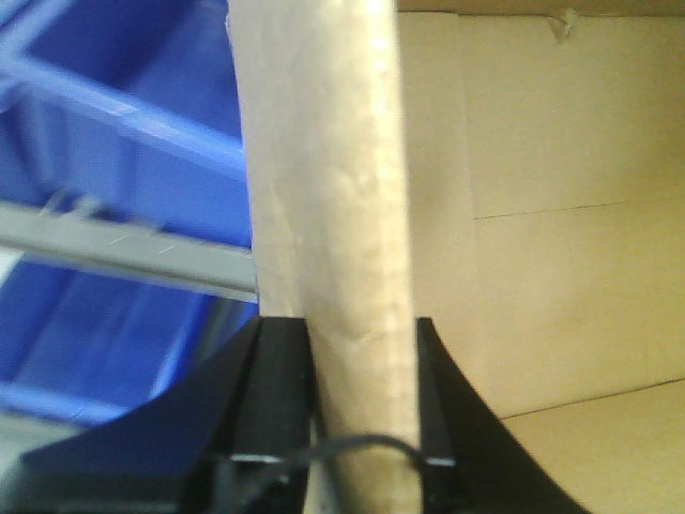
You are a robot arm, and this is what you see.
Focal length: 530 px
The surface at (636, 117) and the surface at (405, 247) are 0.336 m apart.
The surface at (379, 198) lies at a distance from the surface at (622, 67) of about 0.334 m.
A straight line from the surface at (559, 51) to the surface at (455, 39) would be 0.073 m long.
